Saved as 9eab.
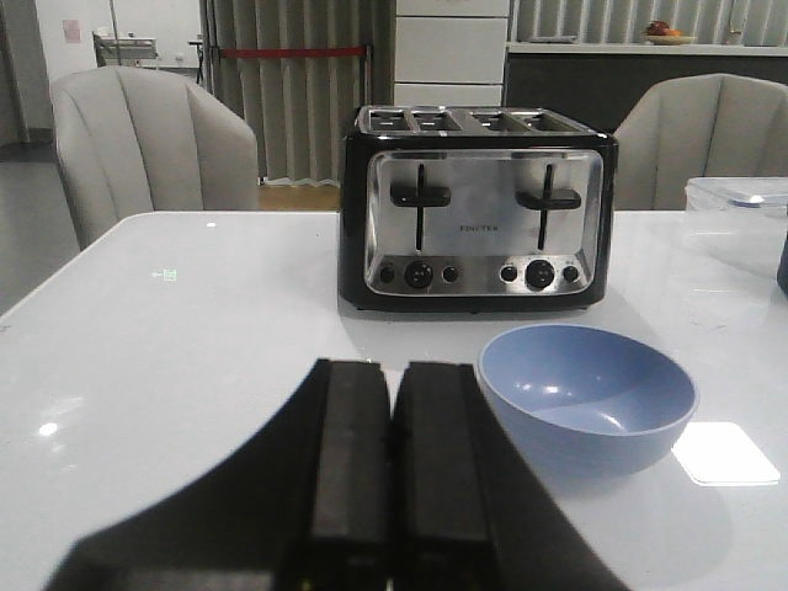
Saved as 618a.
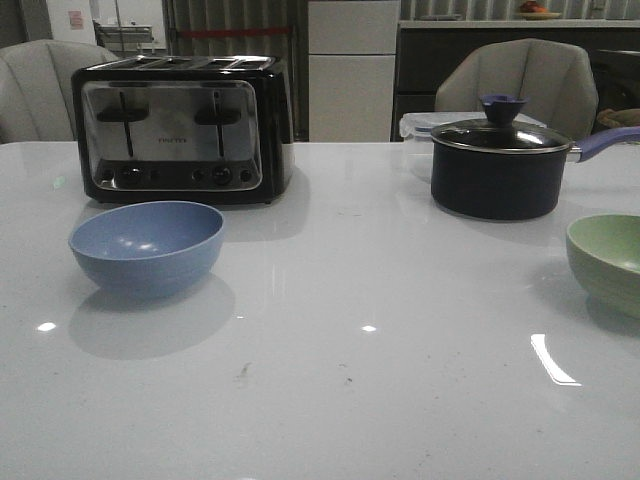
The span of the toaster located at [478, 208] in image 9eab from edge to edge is 24.9 centimeters.
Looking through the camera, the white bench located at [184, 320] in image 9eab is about 57.4 centimeters away.
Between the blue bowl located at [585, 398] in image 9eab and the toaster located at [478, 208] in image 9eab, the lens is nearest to the blue bowl.
